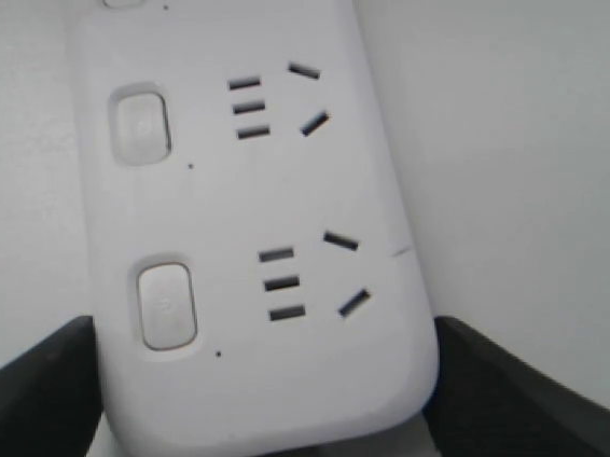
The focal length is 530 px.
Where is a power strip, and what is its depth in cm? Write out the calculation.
Location: (263, 320)
Edges: (89, 237), (401, 202)
Apparent size = √((401 - 89)² + (237 - 202)²) = 314 px
Real size ≈ 7.5 cm
Distance from the camera = focal length × real size / apparent size = 530 × 7.5 / 314 = 12.7 cm
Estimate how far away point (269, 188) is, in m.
0.128
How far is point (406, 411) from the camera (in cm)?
11.2
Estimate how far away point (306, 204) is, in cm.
12.6
